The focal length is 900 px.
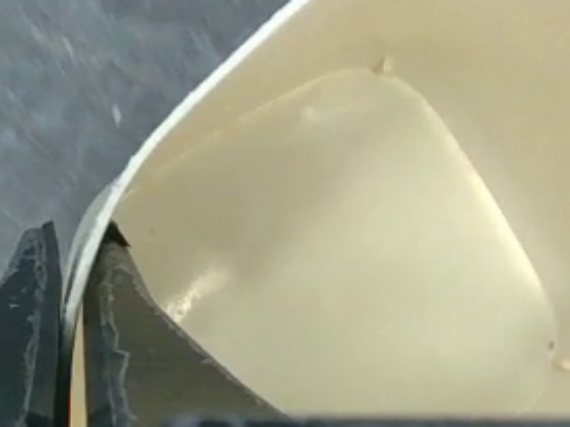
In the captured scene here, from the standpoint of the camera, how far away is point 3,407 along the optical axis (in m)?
0.075

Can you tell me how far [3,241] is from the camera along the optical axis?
1.149 ft

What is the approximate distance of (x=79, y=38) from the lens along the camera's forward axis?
0.364 m

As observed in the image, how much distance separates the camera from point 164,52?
37.9 centimetres

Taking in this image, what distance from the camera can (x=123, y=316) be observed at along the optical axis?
0.102 metres

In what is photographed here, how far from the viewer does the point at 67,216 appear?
14.19 inches
